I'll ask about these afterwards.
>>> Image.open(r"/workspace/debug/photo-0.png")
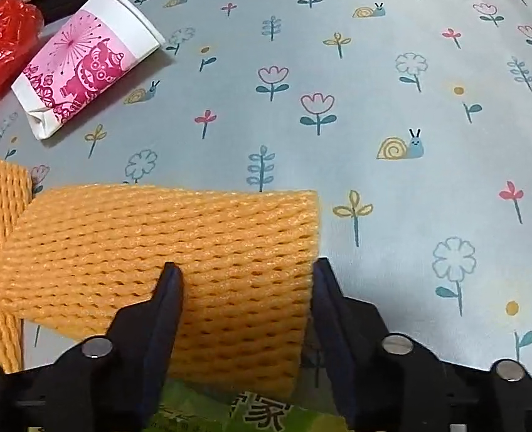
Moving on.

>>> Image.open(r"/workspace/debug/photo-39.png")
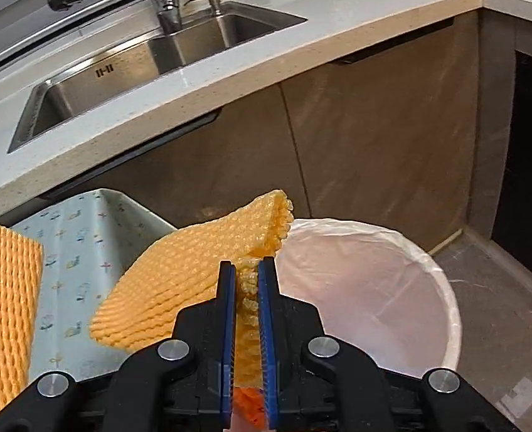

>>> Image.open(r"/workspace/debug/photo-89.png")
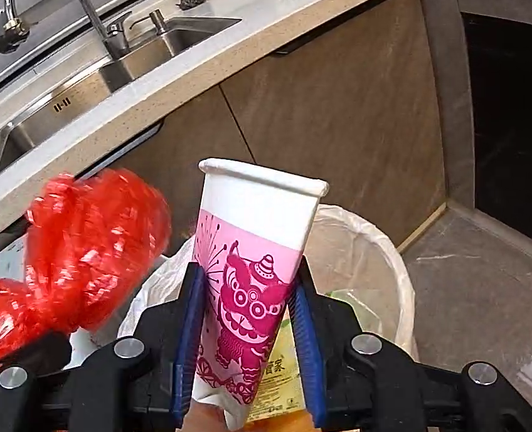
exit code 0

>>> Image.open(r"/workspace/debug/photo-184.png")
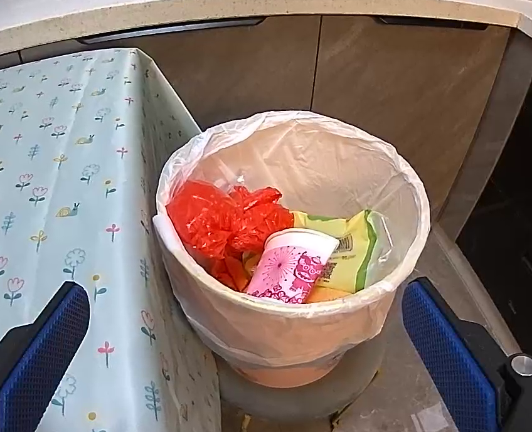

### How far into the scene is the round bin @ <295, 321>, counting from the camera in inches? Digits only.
11

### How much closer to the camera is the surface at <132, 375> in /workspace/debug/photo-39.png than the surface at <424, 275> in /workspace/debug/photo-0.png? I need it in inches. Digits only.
2

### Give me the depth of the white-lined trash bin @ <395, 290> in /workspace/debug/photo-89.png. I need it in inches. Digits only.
11

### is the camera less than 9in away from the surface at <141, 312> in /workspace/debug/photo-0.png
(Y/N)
Y

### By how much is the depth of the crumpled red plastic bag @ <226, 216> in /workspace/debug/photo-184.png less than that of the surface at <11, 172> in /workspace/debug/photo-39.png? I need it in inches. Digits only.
5

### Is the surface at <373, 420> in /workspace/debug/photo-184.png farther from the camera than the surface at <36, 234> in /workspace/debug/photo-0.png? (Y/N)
Y

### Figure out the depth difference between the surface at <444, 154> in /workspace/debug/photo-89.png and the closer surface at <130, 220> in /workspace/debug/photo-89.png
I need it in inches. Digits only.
32

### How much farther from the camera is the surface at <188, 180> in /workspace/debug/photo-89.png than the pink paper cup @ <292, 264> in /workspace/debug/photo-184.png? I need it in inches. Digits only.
12

